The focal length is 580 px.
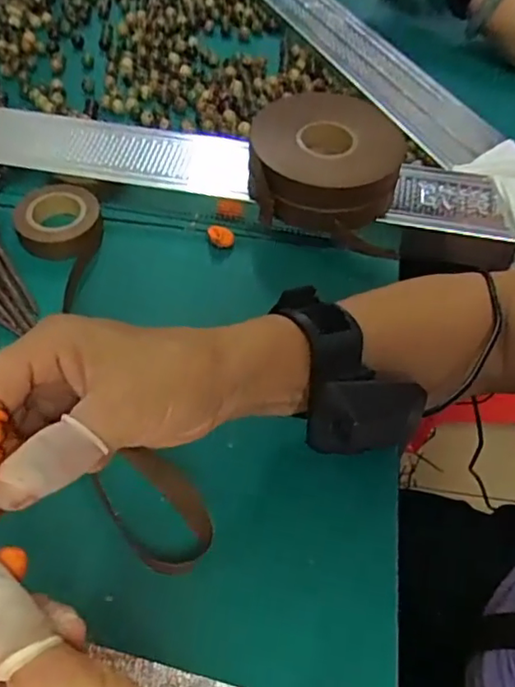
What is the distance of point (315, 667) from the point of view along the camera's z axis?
310 mm

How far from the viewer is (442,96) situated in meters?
0.553

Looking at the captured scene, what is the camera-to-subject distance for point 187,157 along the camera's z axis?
0.472 m

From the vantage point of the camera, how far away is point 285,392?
28.5 cm

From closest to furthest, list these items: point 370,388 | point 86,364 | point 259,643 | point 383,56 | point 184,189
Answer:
point 86,364
point 370,388
point 259,643
point 184,189
point 383,56

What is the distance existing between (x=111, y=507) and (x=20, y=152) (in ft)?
0.984

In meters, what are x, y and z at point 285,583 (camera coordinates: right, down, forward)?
(0.015, 0.141, 0.329)

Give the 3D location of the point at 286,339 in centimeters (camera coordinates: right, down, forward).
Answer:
(1.3, -0.1, 28.0)

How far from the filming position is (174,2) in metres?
0.669

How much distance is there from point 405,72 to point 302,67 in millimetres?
100

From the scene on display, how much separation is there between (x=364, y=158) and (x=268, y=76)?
211 millimetres

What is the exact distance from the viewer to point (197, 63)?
1.946ft

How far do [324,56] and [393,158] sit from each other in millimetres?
233

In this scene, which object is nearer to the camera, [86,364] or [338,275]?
[86,364]

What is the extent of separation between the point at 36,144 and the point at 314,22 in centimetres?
33.5

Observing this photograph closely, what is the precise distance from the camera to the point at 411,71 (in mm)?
573

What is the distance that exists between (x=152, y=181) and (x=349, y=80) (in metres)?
0.239

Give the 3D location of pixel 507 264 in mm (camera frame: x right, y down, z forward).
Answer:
(183, -57, 437)

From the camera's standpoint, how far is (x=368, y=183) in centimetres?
40.2

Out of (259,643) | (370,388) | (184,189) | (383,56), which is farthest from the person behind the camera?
(383,56)

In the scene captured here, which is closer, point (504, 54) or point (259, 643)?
point (259, 643)

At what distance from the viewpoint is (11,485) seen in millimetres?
200

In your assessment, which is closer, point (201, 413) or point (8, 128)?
point (201, 413)
